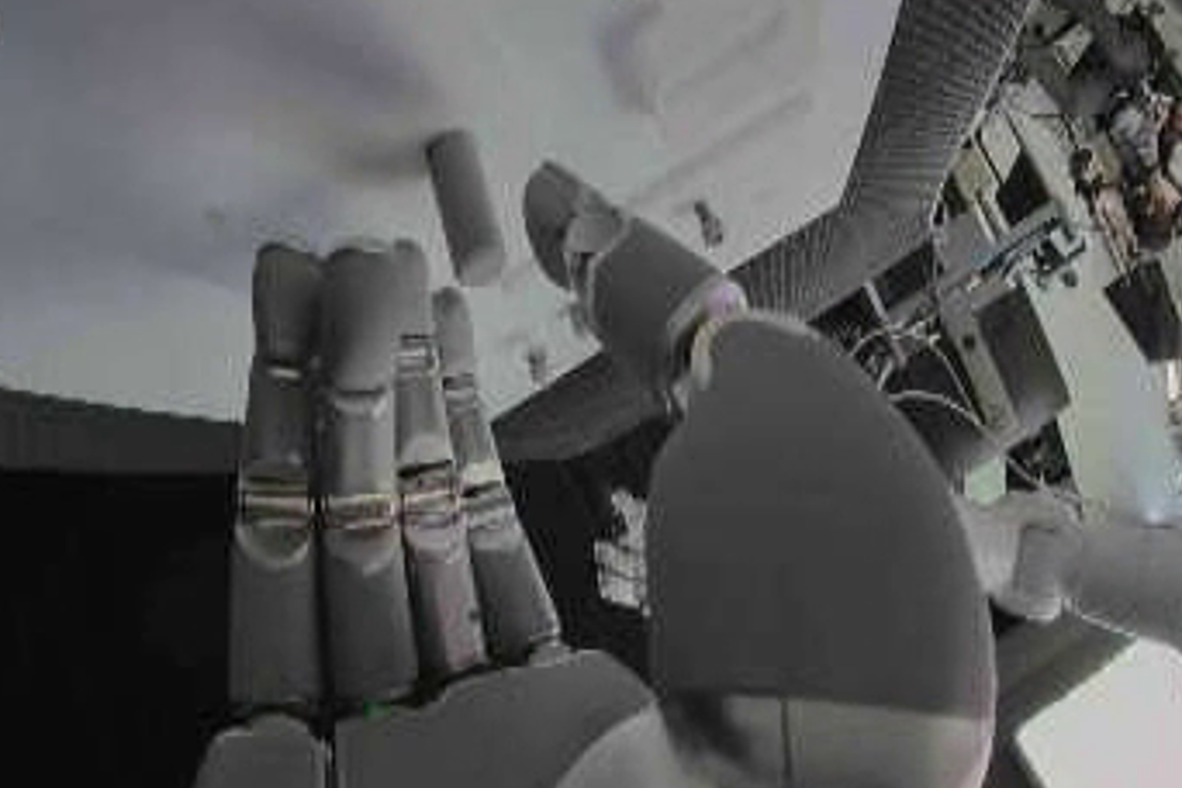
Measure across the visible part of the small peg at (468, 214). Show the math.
Actual size ~ 4.2 cm
Opposite edges: (446, 132), (487, 286)
Size in the image = sqrt((487 - 446)**2 + (286 - 132)**2) = 159 px
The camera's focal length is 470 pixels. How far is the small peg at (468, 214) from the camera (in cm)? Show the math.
Depth = focal length * actual size / size in the image = 470 * 4.2 / 159 = 12.4 cm
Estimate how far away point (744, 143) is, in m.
0.216
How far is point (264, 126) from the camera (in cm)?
10.3
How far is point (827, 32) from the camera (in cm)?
17.8
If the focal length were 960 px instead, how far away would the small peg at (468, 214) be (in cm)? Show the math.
Depth = focal length * actual size / size in the image = 960 * 4.2 / 159 = 25.4 cm
